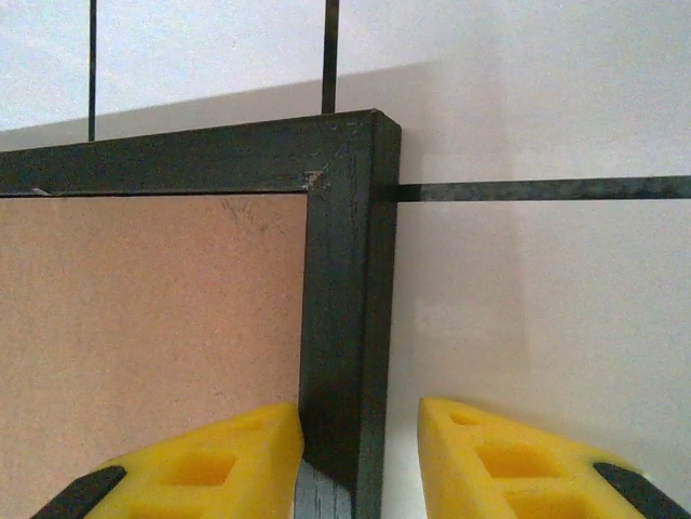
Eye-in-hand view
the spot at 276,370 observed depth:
10.7 centimeters
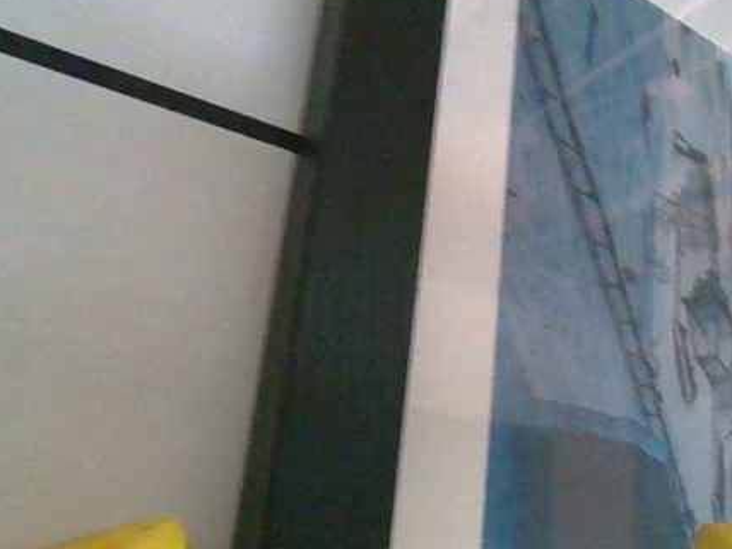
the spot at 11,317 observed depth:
10.2 centimeters
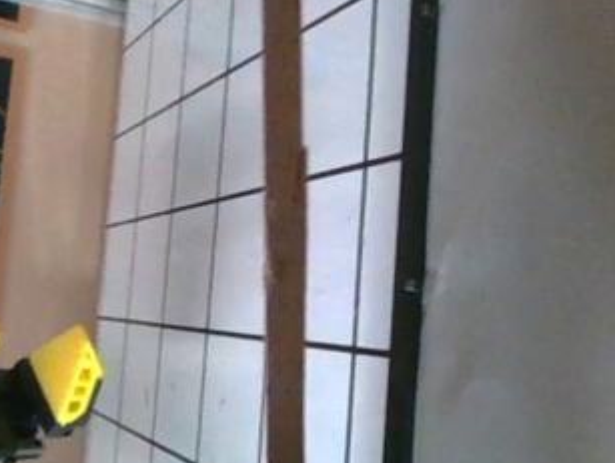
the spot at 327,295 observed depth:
45.0 centimeters
